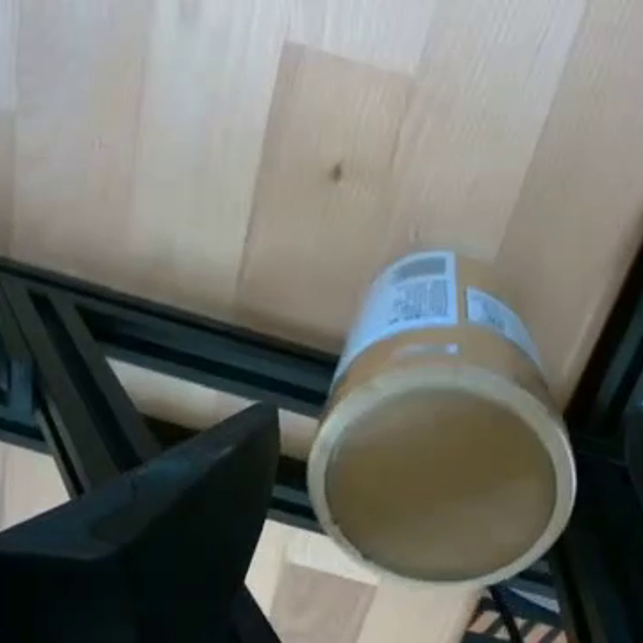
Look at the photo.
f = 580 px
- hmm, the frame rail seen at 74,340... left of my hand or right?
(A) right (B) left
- (B)
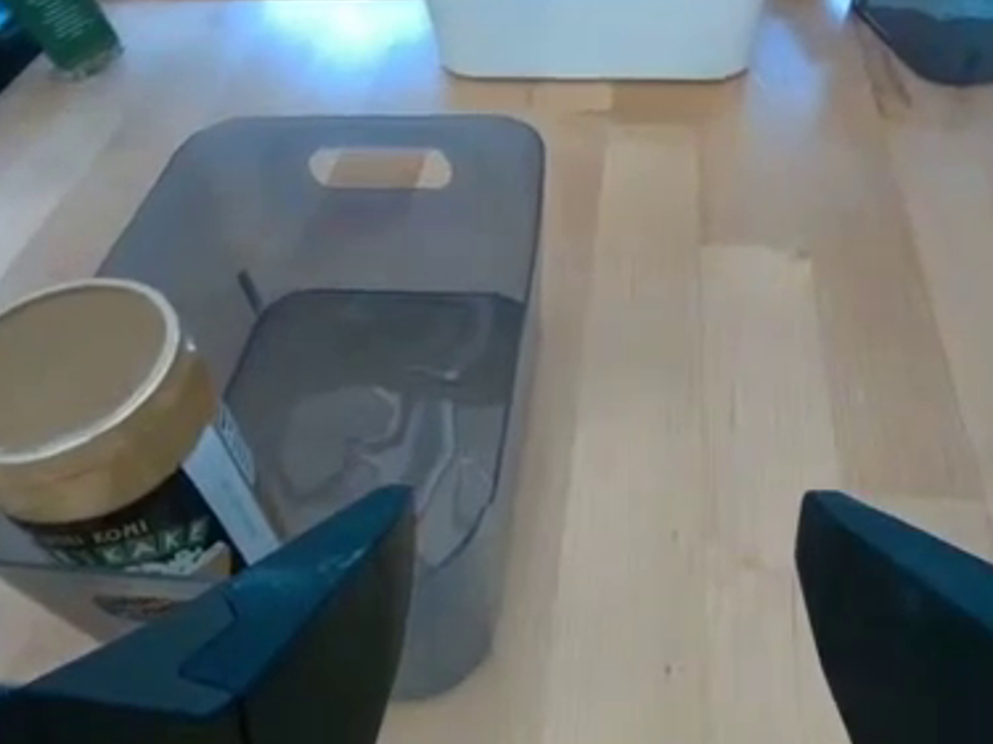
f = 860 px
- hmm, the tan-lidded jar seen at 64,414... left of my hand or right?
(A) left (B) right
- (A)
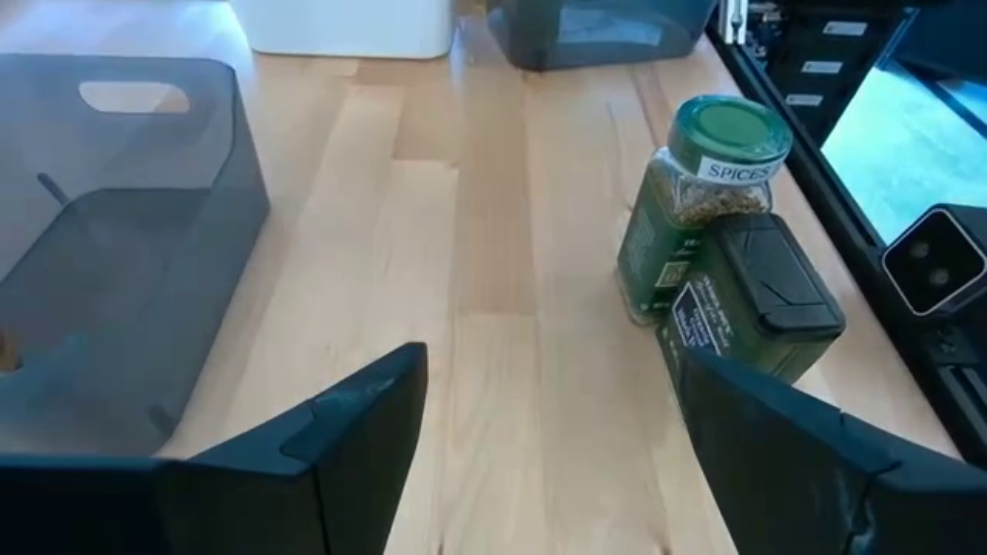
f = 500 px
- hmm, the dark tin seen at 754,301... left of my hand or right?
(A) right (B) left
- (A)
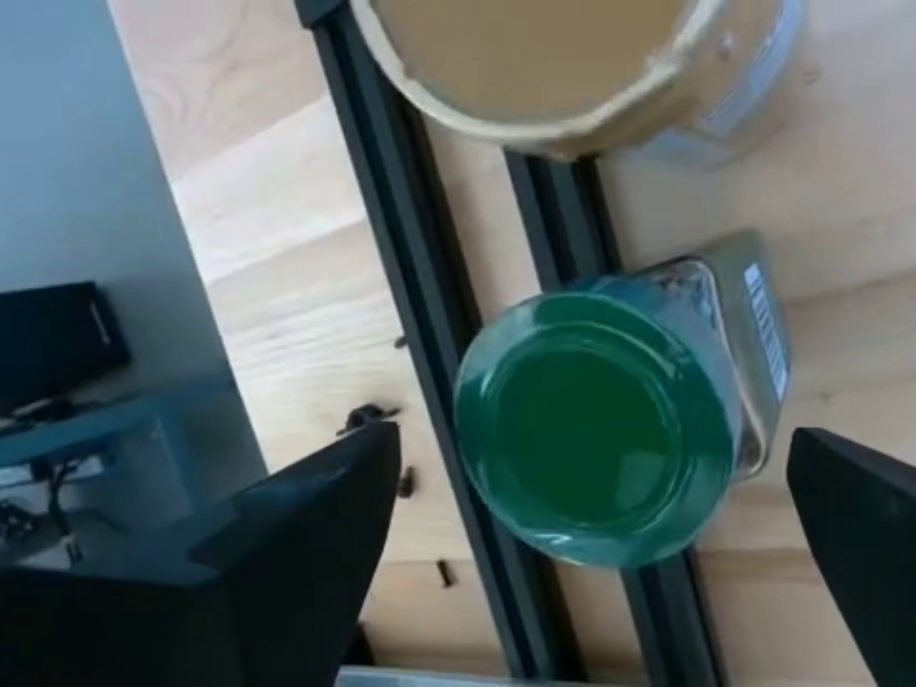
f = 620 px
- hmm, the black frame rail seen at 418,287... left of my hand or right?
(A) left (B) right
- (A)
